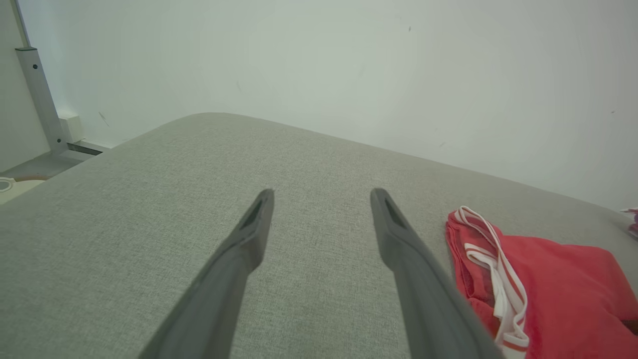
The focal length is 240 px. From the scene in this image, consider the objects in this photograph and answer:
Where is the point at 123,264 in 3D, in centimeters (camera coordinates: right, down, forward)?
(-16.2, 6.1, 19.3)

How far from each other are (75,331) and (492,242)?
0.35 meters

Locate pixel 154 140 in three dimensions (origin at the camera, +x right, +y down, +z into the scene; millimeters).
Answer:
(-256, -78, 367)

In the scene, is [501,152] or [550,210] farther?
[501,152]

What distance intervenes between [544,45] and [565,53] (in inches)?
2.24

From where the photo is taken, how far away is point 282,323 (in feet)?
0.59

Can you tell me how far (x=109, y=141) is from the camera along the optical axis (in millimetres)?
786

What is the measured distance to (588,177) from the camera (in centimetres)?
65.1

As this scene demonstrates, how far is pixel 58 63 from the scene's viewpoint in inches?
26.52

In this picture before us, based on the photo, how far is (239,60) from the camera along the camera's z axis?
0.62 metres

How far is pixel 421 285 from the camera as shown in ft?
0.22

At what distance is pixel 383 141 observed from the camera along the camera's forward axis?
2.234ft

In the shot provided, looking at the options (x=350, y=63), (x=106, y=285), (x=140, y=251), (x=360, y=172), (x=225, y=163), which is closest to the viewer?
(x=106, y=285)

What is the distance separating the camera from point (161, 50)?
63.0 centimetres

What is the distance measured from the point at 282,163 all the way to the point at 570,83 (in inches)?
28.84

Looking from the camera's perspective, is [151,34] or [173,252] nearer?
[173,252]

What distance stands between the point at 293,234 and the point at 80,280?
0.570ft
